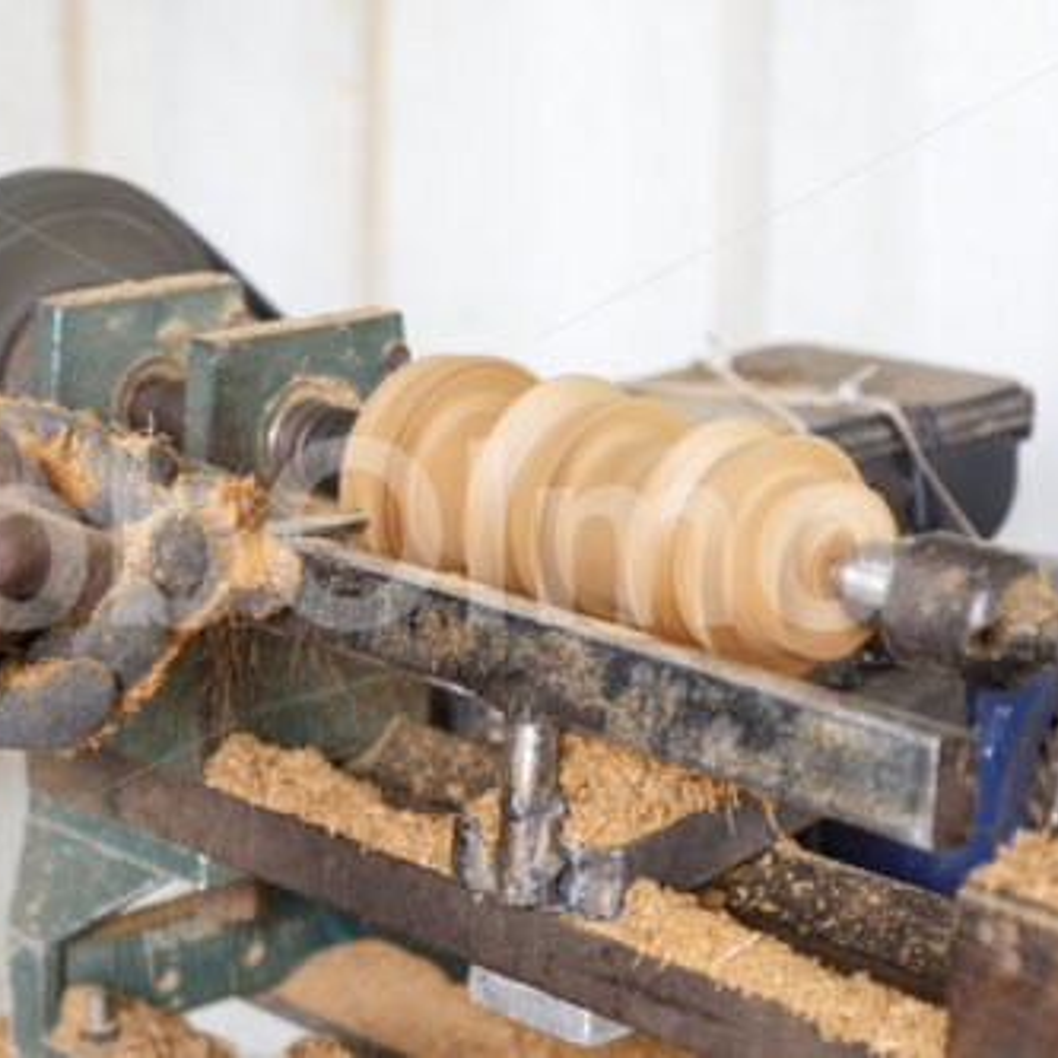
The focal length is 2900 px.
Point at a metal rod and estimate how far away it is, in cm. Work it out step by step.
Pixel: (646, 694)
Edges: (303, 586), (970, 795)
Size in pixels = √((970 - 303)² + (795 - 586)²) = 699 px
Real size ≈ 23.0 cm
Distance from the camera = focal length × real size / size in pixels = 2900 × 23.0 / 699 = 95.4 cm
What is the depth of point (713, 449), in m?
1.02
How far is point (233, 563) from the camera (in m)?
1.04
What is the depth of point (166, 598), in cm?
103.3
